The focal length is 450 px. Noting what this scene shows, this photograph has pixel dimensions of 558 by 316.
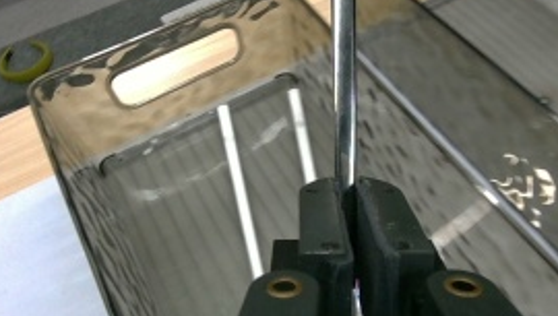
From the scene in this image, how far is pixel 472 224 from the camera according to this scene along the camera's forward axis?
0.198 meters

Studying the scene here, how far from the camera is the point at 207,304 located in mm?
240

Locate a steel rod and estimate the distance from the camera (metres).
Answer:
[344,60], 0.089 metres

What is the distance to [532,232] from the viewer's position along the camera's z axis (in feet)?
0.805

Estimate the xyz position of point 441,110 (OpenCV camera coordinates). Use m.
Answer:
(0.101, -0.030, 0.275)

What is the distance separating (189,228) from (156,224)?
0.068 ft

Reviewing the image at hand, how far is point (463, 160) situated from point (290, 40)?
137mm

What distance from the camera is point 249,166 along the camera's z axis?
288mm

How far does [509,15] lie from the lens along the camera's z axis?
1.126 ft

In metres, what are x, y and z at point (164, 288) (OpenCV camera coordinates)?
(-0.063, 0.072, 0.249)

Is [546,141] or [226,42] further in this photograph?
[226,42]

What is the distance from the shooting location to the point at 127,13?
149.6 cm

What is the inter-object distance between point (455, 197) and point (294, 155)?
0.114 m

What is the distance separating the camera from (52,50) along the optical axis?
1.424 metres

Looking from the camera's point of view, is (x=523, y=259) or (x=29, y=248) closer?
(x=523, y=259)

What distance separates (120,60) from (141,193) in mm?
80

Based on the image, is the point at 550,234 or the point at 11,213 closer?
the point at 550,234

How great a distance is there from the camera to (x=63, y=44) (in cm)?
144.0
